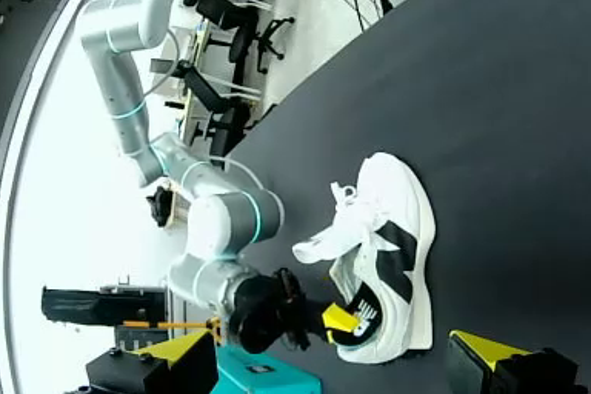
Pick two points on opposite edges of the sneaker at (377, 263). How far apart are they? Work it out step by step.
Actual size ≈ 24.1 cm
Opposite edges: (343, 187), (415, 348)
Apparent size = √((415 - 343)² + (348 - 187)²) = 176 px
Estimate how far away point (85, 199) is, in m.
2.555
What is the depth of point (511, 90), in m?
0.339
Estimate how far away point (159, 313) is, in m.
2.421
